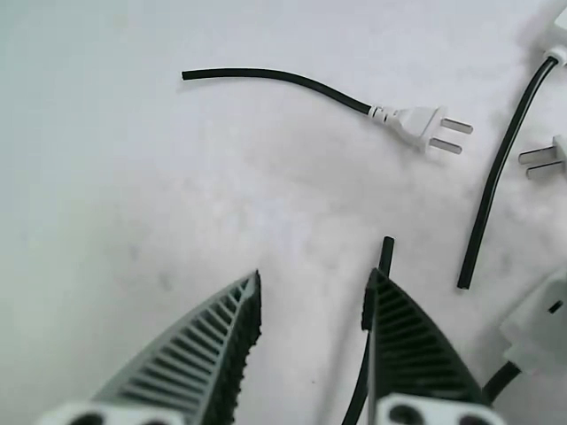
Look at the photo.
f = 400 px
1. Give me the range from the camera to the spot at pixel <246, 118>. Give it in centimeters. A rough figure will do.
Approx. 25 cm
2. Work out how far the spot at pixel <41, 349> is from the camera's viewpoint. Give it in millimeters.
Approx. 218 mm
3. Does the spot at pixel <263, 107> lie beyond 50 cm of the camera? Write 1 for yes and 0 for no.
0
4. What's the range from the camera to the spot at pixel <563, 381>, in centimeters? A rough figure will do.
Approx. 16 cm
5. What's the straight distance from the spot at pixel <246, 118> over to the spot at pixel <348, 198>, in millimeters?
Approx. 86 mm
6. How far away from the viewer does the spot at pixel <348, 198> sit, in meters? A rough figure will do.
Approx. 0.21 m
